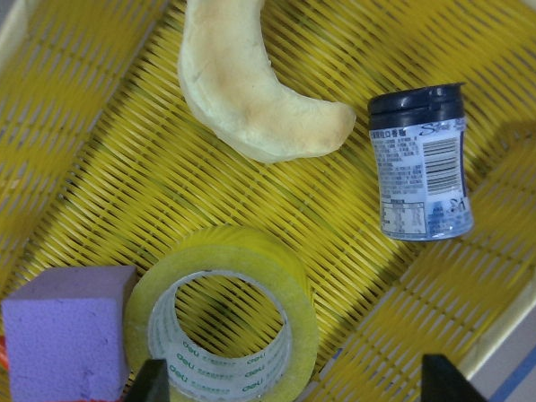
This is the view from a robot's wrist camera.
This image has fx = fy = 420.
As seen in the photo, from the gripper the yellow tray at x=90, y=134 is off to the left.
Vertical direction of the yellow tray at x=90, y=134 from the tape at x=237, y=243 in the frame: up
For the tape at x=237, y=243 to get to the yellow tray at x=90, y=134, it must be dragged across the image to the left.
